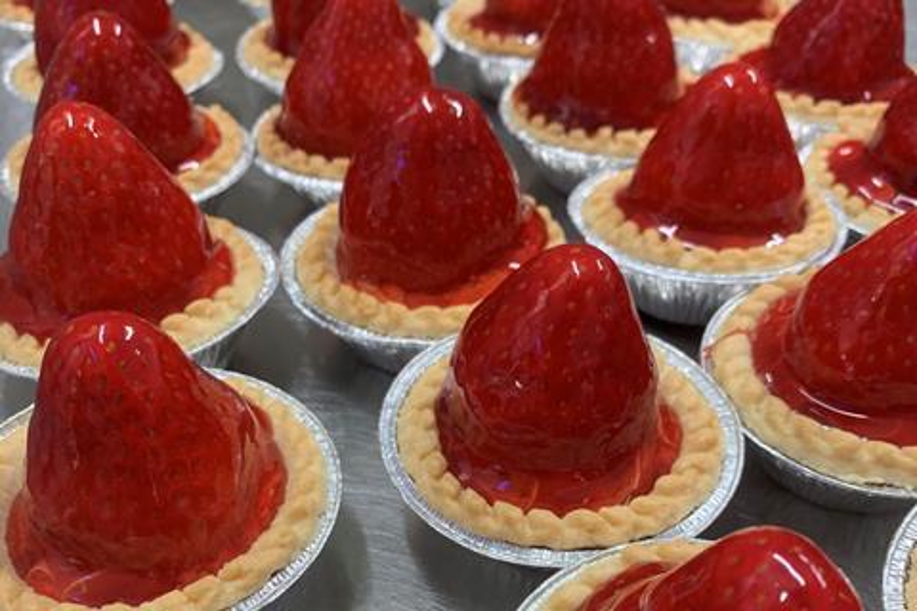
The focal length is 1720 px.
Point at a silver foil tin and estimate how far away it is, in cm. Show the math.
Location: (543, 552)
Edges: (386, 468), (742, 464)
Span in pixels = √((742 - 386)² + (468 - 464)²) = 356 px
Physical span ≈ 7.5 cm
Depth = focal length × physical span / span in pixels = 1720 × 7.5 / 356 = 36.2 cm
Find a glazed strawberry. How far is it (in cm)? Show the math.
Location: (549, 379)
Edges: (556, 249), (558, 514)
Span in pixels = √((558 - 556)² + (514 - 249)²) = 265 px
Physical span ≈ 5.5 cm
Depth = focal length × physical span / span in pixels = 1720 × 5.5 / 265 = 35.7 cm
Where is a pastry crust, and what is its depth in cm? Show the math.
Location: (574, 524)
Edges: (409, 474), (719, 474)
Span in pixels = 719 - 409 = 310 px
Physical span ≈ 6.5 cm
Depth = focal length × physical span / span in pixels = 1720 × 6.5 / 310 = 36.1 cm
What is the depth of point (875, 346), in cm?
37.0
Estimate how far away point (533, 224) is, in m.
0.44
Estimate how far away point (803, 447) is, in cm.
37.4
